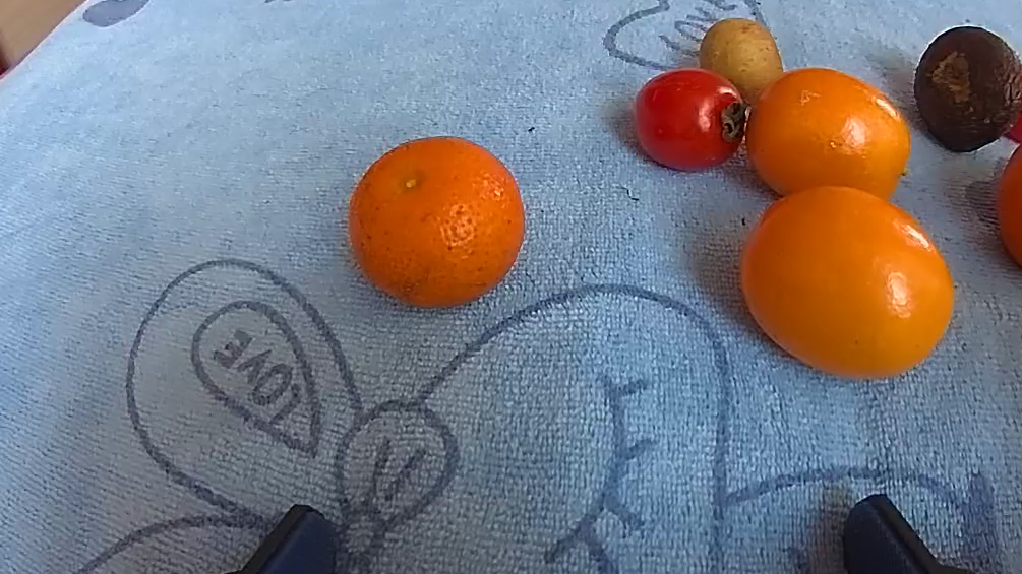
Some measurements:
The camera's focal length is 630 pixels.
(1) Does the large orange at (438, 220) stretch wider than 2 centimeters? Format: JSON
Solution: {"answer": true}
